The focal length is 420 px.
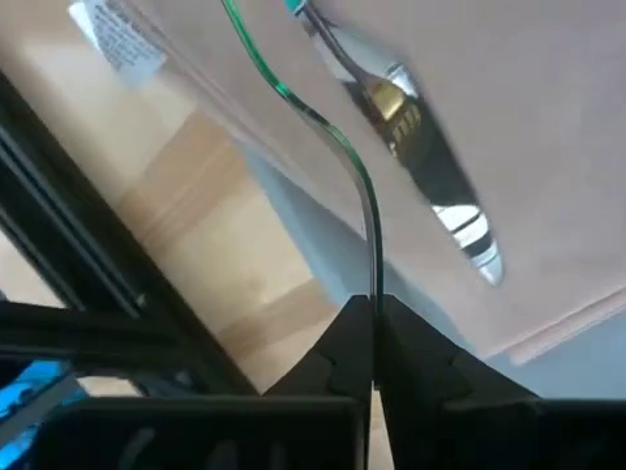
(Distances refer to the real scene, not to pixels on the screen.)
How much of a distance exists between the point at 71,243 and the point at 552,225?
0.242 meters

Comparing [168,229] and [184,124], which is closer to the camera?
[184,124]

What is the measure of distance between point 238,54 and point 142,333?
151 mm

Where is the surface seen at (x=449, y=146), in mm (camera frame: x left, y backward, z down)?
(-44, -135, -28)

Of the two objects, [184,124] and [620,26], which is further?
[184,124]

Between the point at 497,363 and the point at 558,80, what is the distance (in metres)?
0.105

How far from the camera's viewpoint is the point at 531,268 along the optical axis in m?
0.140

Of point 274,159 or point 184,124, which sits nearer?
point 274,159

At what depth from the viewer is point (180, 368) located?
0.230 metres

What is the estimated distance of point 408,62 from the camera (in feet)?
0.425

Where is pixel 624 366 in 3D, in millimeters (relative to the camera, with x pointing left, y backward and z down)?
(-109, -142, 46)

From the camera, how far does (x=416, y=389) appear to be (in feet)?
0.218

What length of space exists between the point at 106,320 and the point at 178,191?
0.244ft

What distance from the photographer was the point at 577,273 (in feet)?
0.439

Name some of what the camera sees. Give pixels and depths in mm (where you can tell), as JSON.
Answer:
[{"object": "knife", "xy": [427, 165], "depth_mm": 140}, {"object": "thin green strand", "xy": [372, 208]}]

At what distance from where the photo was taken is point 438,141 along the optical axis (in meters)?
0.136

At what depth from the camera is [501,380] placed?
6.3cm

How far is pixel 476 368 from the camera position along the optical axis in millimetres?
66
